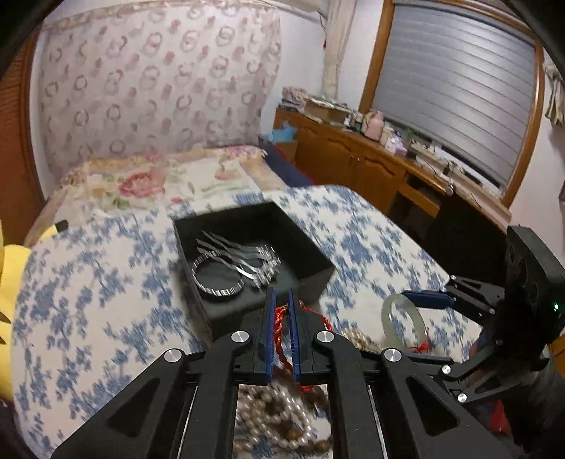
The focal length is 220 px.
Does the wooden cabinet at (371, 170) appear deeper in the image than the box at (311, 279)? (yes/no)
yes
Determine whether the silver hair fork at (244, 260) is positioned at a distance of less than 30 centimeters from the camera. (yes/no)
yes
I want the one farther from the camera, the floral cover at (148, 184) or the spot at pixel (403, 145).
the spot at pixel (403, 145)
